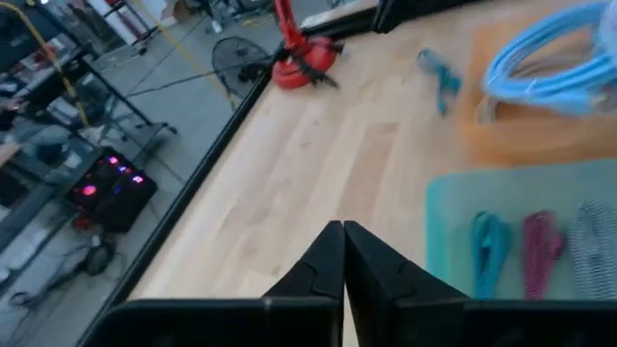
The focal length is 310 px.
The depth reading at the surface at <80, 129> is 2.80 meters.
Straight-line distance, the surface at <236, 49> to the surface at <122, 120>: 1.81 meters.
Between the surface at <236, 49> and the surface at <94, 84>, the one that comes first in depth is the surface at <236, 49>.
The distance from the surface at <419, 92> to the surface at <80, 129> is 3.26 meters.
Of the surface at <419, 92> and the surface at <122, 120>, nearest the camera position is the surface at <419, 92>.
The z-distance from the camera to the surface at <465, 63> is 0.46 meters.
